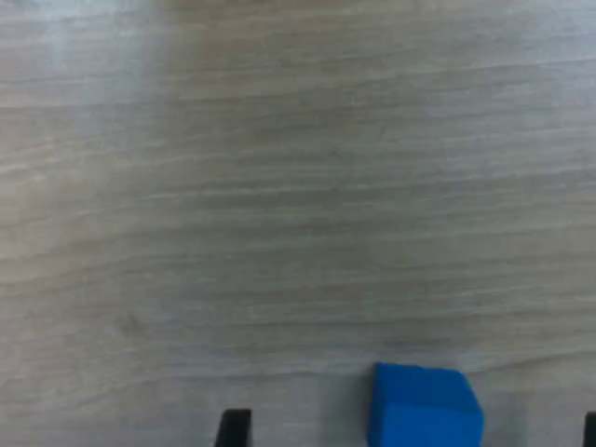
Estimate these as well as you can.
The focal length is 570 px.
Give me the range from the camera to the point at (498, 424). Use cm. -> Around 17.1 cm.
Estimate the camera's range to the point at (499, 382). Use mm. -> Around 169 mm.
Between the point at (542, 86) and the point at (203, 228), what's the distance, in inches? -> Around 4.0 in.
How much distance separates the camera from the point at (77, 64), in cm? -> Around 16.0 cm.
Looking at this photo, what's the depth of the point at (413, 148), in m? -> Around 0.160 m.
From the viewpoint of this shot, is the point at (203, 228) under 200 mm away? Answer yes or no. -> Yes.
